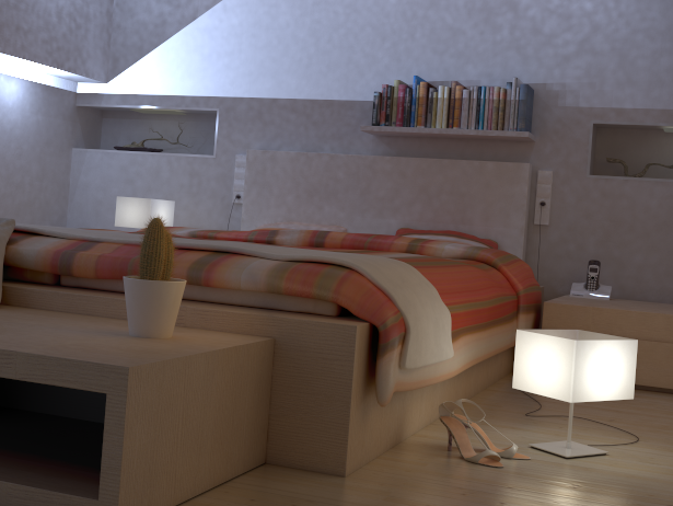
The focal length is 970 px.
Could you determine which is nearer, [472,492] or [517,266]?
[472,492]

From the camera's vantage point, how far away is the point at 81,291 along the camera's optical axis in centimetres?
264

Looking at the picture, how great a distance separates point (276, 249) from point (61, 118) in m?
3.66

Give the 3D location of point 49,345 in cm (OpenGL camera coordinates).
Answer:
(-58, -19, -197)

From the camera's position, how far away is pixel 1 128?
5.55 metres

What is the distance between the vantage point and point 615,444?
2.93 metres

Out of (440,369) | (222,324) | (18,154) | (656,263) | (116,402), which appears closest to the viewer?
(116,402)

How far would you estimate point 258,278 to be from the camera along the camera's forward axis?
2.49 m

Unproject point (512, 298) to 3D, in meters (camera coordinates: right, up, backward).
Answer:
(0.72, -0.18, -3.96)

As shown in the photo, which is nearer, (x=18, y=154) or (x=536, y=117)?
(x=536, y=117)

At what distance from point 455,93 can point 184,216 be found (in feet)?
6.08

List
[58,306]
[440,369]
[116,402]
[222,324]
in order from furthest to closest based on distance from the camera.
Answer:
1. [440,369]
2. [58,306]
3. [222,324]
4. [116,402]

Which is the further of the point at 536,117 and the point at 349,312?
the point at 536,117

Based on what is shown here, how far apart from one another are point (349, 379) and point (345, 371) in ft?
0.07

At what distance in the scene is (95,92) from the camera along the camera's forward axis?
613cm

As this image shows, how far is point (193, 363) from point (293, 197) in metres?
3.58

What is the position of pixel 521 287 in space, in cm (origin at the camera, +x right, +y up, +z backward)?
(78, -14, -409)

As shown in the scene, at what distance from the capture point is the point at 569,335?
2921 millimetres

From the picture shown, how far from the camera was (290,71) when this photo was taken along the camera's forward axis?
5.66m

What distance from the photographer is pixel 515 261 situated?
4248 mm

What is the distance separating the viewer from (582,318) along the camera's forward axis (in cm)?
415

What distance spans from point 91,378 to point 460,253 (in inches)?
101

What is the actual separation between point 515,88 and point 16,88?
287cm
